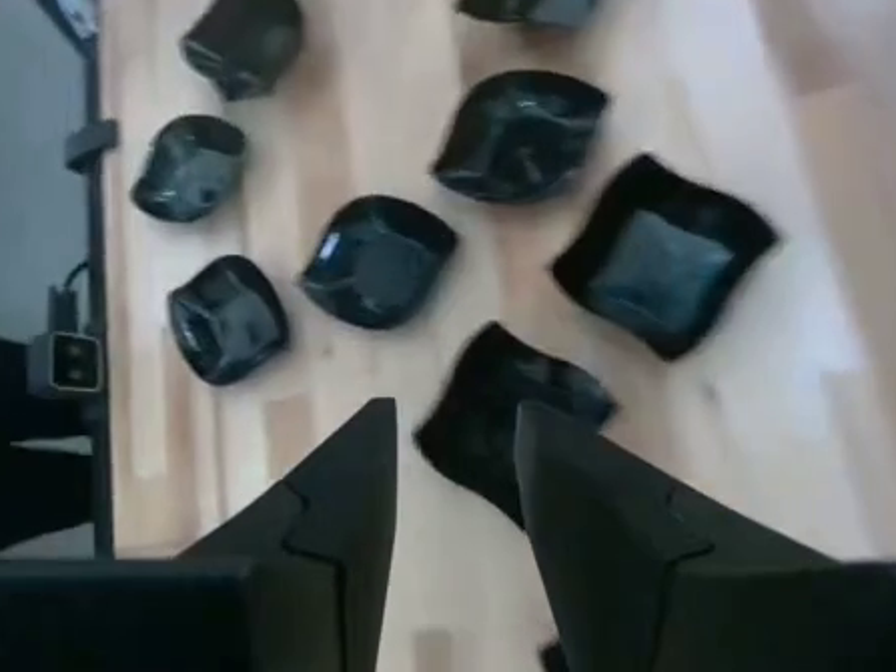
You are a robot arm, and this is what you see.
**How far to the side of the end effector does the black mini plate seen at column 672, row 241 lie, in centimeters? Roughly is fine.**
Right by 14 centimeters

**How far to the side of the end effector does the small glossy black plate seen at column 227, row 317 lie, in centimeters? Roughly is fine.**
Left by 13 centimeters

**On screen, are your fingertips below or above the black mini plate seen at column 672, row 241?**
Below

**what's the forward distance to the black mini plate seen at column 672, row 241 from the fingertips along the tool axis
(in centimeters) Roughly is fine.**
24 centimeters

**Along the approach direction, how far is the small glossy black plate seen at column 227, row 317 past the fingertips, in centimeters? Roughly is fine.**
32 centimeters

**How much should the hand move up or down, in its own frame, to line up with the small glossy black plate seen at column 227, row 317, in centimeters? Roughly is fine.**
Down by 10 centimeters

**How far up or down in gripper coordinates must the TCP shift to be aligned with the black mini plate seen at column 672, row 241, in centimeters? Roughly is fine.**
Down by 3 centimeters

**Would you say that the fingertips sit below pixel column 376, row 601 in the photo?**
No

